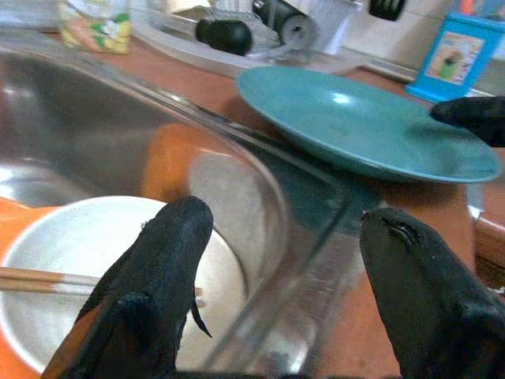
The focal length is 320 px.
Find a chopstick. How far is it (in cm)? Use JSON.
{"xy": [14, 279], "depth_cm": 18.7}
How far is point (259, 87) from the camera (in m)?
0.32
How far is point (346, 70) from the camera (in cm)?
61.2
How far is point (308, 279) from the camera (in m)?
0.15
